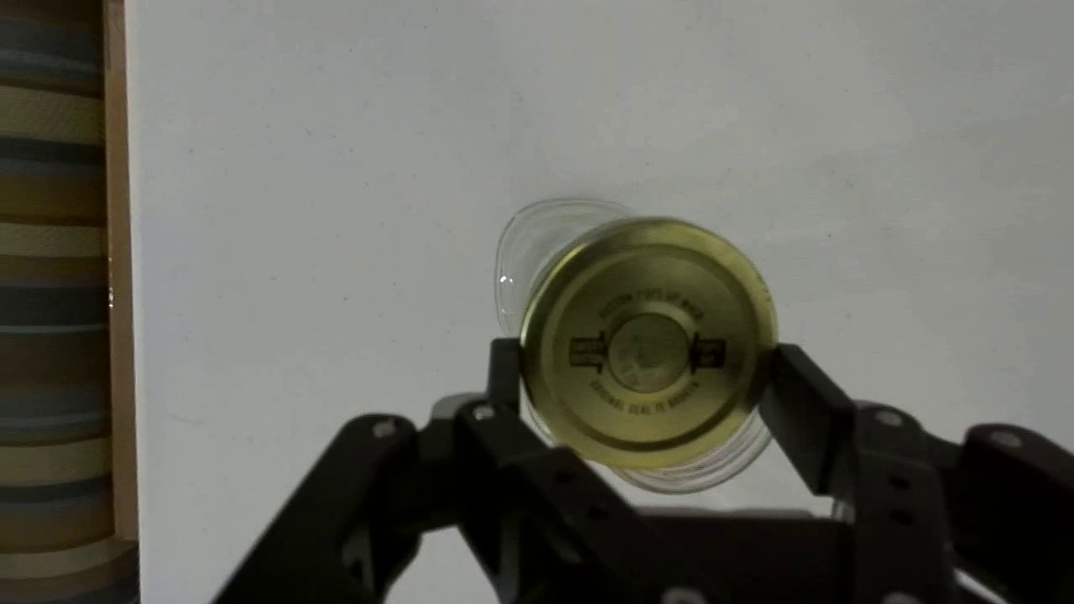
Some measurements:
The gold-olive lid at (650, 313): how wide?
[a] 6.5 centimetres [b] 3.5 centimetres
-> [a]
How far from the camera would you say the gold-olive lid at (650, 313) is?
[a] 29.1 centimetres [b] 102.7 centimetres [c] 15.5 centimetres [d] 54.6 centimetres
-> [c]
